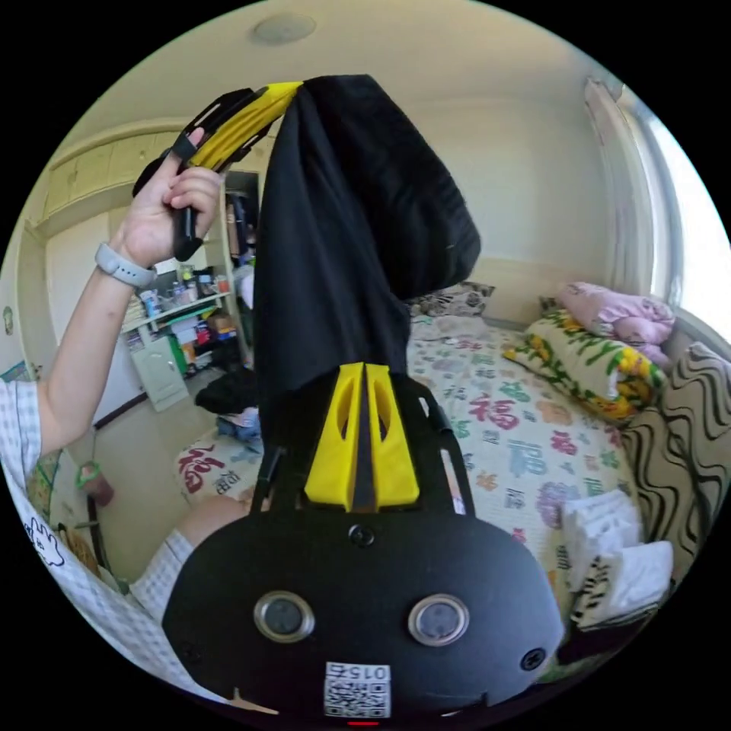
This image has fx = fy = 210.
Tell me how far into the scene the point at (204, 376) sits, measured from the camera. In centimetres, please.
Looks like 201.6 cm.
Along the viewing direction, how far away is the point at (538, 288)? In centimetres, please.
It's roughly 131.6 cm from the lens.
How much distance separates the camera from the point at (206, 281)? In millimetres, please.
The point at (206, 281) sits about 1710 mm away.
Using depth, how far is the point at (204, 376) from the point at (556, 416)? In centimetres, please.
I get 291.7 cm.
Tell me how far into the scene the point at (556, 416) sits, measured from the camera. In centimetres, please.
Maybe 62.2 cm.
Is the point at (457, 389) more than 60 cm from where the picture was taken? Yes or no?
yes
